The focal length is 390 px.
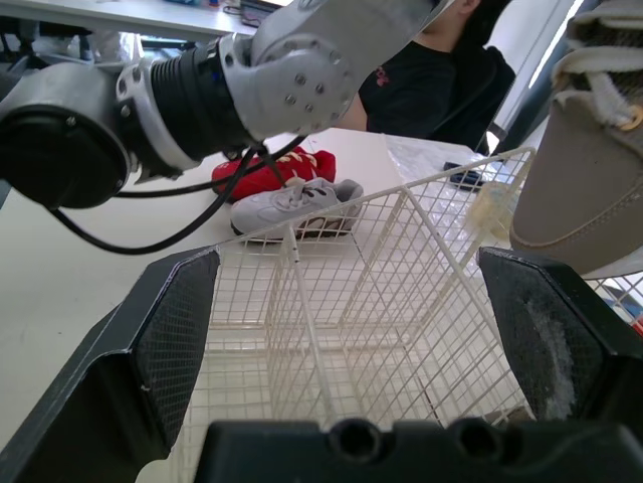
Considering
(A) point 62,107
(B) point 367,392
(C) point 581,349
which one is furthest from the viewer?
(B) point 367,392

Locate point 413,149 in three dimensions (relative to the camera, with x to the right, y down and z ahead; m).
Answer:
(0.176, -0.178, 0.756)

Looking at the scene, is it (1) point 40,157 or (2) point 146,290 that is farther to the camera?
(1) point 40,157

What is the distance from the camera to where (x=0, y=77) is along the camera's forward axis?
0.20m

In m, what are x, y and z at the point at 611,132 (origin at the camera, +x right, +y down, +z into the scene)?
(0.110, -0.042, 0.147)

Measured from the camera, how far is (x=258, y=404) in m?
0.31

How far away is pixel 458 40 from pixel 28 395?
1018 millimetres

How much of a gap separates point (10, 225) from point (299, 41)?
1.137 ft

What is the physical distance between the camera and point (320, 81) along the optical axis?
7.94 inches

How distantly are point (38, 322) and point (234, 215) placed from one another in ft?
0.67

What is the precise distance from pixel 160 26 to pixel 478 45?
0.80 metres

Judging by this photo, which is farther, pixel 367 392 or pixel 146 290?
pixel 367 392

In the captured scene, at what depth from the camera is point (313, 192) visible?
449 millimetres

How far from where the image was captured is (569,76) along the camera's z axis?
156 millimetres

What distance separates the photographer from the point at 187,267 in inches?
3.18

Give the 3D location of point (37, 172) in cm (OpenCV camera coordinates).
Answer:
(-14.5, -3.5, 19.6)

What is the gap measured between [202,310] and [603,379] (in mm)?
77

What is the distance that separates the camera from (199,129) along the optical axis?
214mm

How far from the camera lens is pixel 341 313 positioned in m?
0.39

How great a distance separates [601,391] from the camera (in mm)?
61

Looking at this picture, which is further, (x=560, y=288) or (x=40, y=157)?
(x=40, y=157)

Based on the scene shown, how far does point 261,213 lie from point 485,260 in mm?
356

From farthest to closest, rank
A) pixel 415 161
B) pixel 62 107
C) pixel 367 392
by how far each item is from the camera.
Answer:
pixel 415 161 → pixel 367 392 → pixel 62 107
